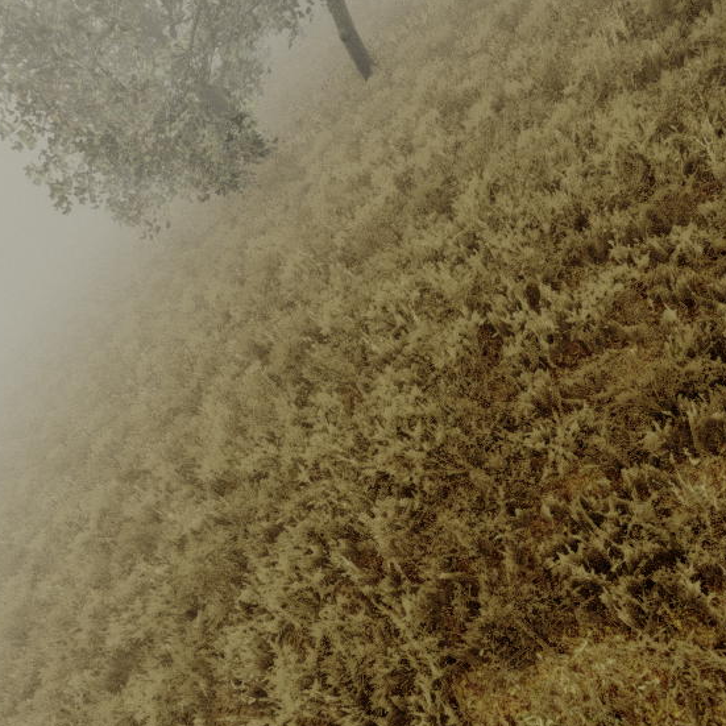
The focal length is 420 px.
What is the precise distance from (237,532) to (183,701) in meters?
1.47

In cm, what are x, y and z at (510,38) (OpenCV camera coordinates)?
(228, -507, 688)

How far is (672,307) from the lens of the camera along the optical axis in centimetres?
336

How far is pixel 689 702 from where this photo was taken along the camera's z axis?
209cm

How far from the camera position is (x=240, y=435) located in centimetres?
519

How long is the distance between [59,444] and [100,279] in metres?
13.8

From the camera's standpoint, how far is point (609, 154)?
4170 millimetres

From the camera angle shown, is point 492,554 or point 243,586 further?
point 243,586

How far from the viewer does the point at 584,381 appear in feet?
10.7

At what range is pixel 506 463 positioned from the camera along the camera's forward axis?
10.7ft

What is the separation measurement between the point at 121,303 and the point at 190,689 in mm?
14133

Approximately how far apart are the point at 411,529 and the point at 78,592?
498cm

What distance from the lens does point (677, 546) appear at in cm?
231

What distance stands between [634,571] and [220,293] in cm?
810

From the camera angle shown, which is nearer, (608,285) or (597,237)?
(608,285)

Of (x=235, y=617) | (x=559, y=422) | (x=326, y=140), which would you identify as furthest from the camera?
(x=326, y=140)

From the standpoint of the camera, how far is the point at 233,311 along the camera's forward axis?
8160mm

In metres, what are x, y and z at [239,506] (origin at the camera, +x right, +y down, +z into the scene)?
(-1.33, 1.53, 4.37)

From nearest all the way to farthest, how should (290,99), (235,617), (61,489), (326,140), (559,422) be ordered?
(559,422) → (235,617) → (61,489) → (326,140) → (290,99)

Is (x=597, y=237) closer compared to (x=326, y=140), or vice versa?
(x=597, y=237)

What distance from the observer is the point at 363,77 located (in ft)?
35.8

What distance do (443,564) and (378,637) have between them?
0.68 metres
